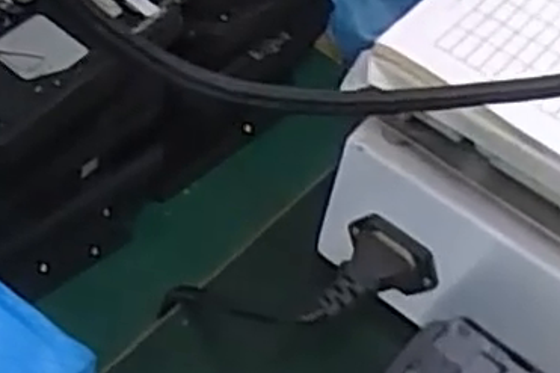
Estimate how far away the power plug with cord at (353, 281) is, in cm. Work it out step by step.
Edge pixels: (161, 313), (416, 241)
Physical span ≈ 11.5 cm
Span in pixels = sqrt((416 - 161)^2 + (313 - 241)^2) = 265 px
Focal length ≈ 950 px
Depth = focal length * physical span / span in pixels = 950 * 11.5 / 265 = 41.2 cm
